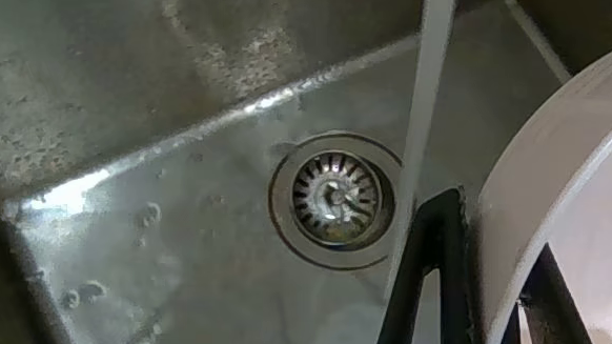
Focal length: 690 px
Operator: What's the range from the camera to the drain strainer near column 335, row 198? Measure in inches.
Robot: 21.8 inches.
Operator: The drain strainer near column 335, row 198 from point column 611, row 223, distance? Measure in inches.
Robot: 16.0 inches.
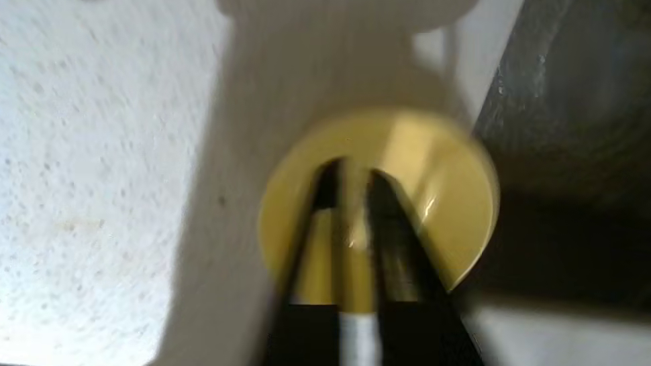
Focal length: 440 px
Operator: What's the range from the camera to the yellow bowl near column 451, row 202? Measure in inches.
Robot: 9.7 inches.
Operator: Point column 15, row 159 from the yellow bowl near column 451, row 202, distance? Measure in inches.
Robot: 10.0 inches.
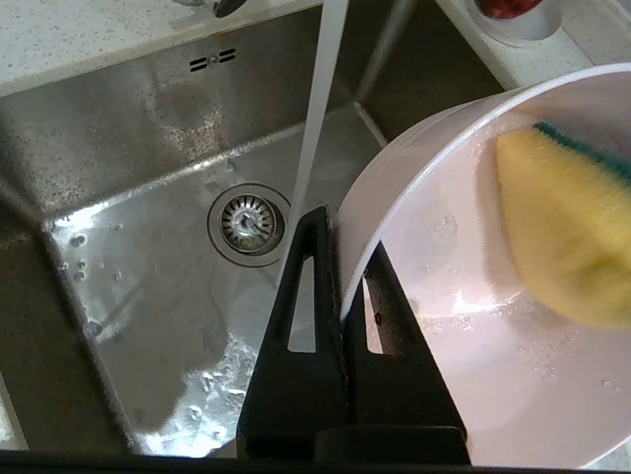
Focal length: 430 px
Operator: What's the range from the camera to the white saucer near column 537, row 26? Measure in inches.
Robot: 17.7 inches.
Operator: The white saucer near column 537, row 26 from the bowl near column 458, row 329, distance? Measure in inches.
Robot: 16.2 inches.
